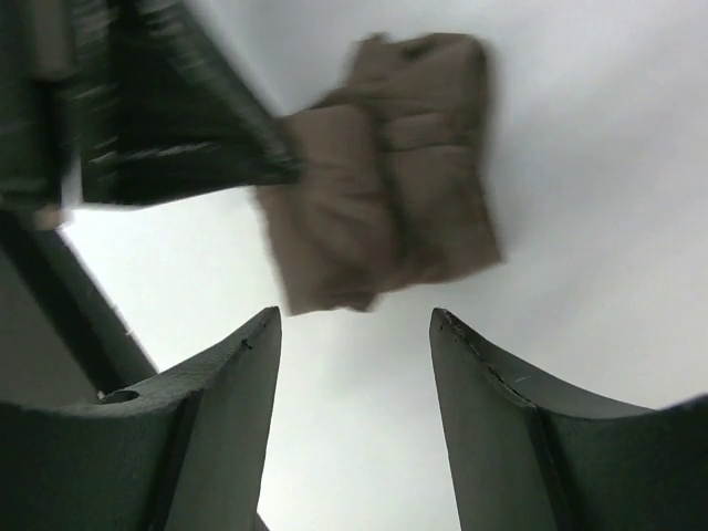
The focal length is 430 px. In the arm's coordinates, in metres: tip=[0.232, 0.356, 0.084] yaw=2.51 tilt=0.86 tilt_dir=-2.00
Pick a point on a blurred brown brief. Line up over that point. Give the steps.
Blurred brown brief: at (387, 177)
Spot straight below the gripper: (383, 297)
Error right in the image ≈ 0.004 m
Error up in the image ≈ 0.056 m
Image right, in the arm's axes = (cos(yaw), sin(yaw)) = (cos(2.51), sin(2.51)) = (-0.807, 0.590)
Image up, in the arm's axes = (-sin(yaw), cos(yaw)) = (-0.590, -0.807)
Move = error right * image right + error up * image up = 0.004 * (-0.807, 0.590) + 0.056 * (-0.590, -0.807) = (-0.036, -0.043) m
Goal = tip + move = (0.232, 0.356) + (-0.036, -0.043) = (0.196, 0.313) m
Length of the move = sqrt((-0.036)^2 + (-0.043)^2) = 0.056 m
Lined up before the move (within 0.02 m)? 0.056 >= 0.02, so no
